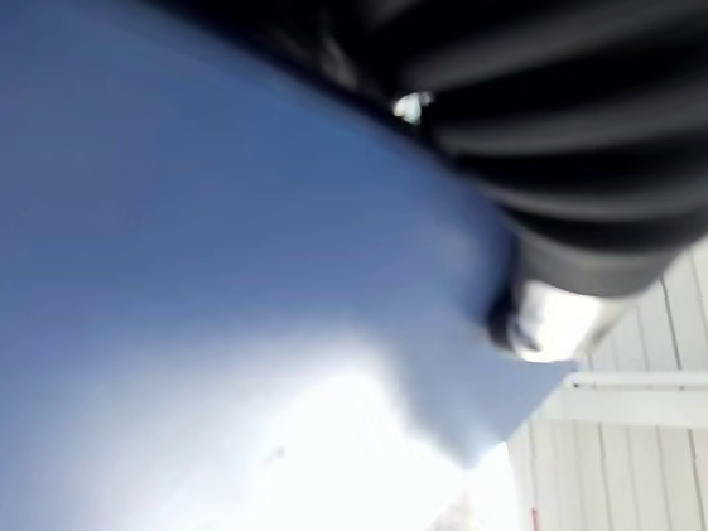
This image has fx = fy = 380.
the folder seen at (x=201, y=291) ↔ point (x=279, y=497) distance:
6.9cm
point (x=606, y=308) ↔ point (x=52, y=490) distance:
12.2cm
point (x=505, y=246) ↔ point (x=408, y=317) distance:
2.9cm
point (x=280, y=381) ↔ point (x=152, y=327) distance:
2.9cm
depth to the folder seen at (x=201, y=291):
6.6cm
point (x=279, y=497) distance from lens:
10.1cm
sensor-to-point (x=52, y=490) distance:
7.1cm
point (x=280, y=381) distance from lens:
8.3cm
